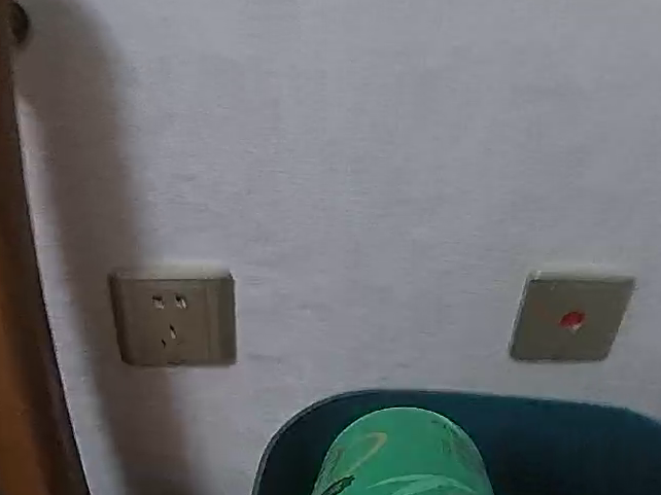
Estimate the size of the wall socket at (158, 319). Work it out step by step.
True size ≈ 7.9 cm
Edge pixels: (114, 319), (234, 319)
Size in pixels = 234 − 114 = 120 px
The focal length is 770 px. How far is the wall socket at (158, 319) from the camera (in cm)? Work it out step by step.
Distance from the camera = focal length × true size ÷ size in pixels = 770 × 7.9 ÷ 120 = 50.7 cm
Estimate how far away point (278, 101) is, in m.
0.382
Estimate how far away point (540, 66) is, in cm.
39.1
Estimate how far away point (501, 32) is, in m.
0.373
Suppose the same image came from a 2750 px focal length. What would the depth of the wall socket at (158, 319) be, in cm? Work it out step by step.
Distance from the camera = focal length × true size ÷ size in pixels = 2750 × 7.9 ÷ 120 = 181.0 cm
